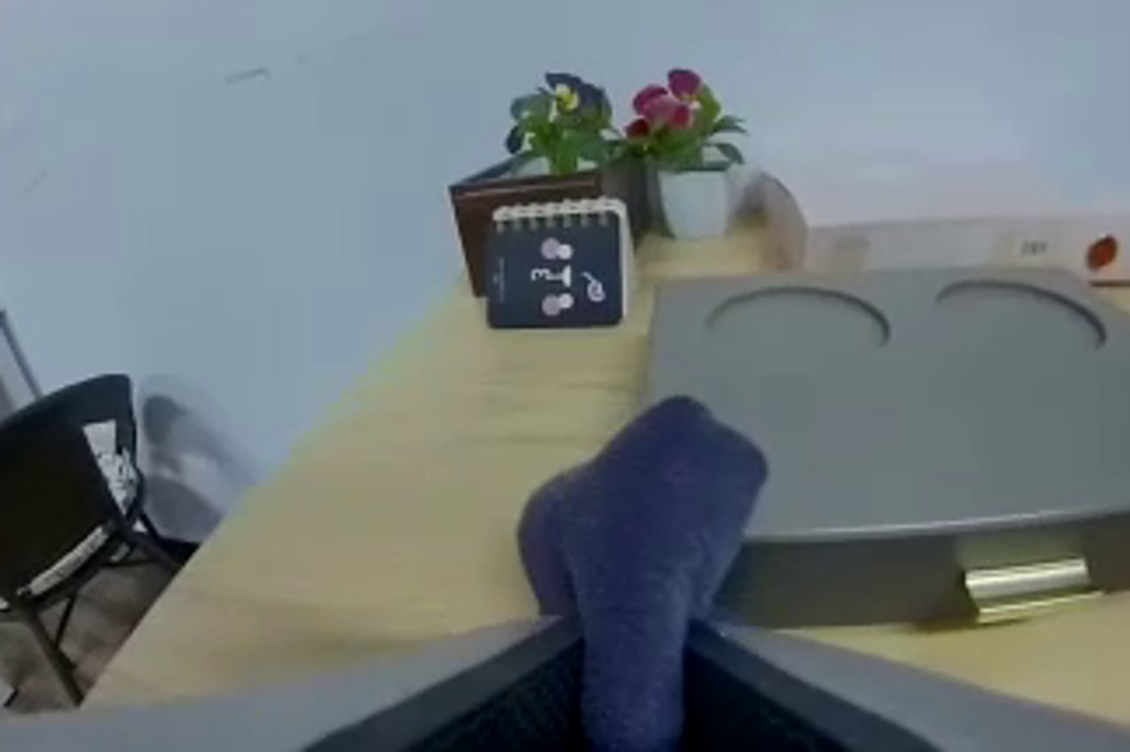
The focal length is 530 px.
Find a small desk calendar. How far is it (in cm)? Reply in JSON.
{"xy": [558, 271], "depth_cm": 36.1}
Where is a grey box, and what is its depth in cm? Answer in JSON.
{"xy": [946, 428], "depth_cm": 15.6}
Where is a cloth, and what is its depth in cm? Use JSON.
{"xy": [627, 543], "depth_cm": 10.3}
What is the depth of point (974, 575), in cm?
13.0
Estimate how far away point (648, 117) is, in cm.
46.2
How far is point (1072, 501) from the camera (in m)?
0.121
